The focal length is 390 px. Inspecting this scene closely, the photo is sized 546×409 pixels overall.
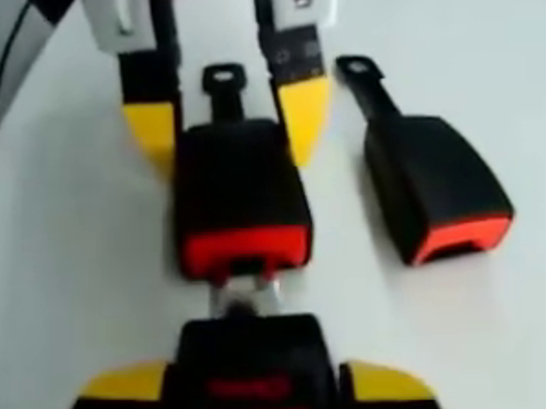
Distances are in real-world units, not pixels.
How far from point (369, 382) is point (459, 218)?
0.074 metres

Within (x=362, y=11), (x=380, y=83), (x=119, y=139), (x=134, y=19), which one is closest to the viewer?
(x=134, y=19)

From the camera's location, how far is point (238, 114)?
0.199m

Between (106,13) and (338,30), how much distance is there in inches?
8.35

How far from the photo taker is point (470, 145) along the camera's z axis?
160 millimetres

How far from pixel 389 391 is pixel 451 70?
0.246 m

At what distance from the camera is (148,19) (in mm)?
122

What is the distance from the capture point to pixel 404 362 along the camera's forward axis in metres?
0.131

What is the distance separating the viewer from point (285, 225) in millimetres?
133

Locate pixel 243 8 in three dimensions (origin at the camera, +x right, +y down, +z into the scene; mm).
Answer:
(-23, -172, 308)

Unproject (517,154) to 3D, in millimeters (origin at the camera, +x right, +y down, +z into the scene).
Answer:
(151, -30, 202)

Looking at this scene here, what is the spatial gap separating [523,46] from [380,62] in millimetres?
184

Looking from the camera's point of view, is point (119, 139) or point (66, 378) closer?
point (66, 378)

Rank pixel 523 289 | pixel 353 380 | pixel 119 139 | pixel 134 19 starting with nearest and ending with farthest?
1. pixel 353 380
2. pixel 134 19
3. pixel 523 289
4. pixel 119 139

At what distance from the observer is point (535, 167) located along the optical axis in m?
0.197

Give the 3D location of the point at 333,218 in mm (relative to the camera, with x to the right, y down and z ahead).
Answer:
(27, 6, 172)

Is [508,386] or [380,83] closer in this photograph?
[508,386]

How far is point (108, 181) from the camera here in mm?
182

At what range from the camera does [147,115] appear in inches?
5.79

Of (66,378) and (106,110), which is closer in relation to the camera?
(66,378)

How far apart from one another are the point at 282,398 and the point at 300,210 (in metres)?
0.065

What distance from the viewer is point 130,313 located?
0.141 meters

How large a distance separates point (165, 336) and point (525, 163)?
216 mm
